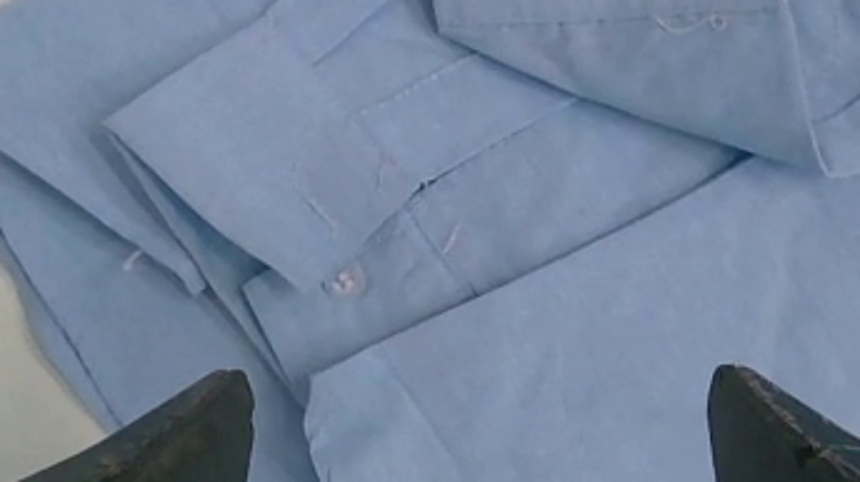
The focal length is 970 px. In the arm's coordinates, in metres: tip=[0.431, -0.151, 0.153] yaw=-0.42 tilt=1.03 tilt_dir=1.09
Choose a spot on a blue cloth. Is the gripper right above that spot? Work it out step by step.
Blue cloth: at (693, 21)
Going straight down, the gripper lands at: (430, 388)
Error right in the picture ≈ 0.075 m
Error up in the picture ≈ 0.105 m
Picture right, in the arm's axes = (cos(yaw), sin(yaw)) = (cos(-0.42), sin(-0.42)) = (0.913, -0.408)
Picture up, in the arm's axes = (-sin(yaw), cos(yaw)) = (0.408, 0.913)
Move = error right * picture right + error up * picture up = 0.075 * (0.913, -0.408) + 0.105 * (0.408, 0.913) = (0.111, 0.065) m
New position = tip + move = (0.431, -0.151) + (0.111, 0.065) = (0.542, -0.086) m
Distance to move = sqrt(0.111^2 + 0.065^2) = 0.129 m
Lined up (within 0.02 m)? 0.129 >= 0.02, so no
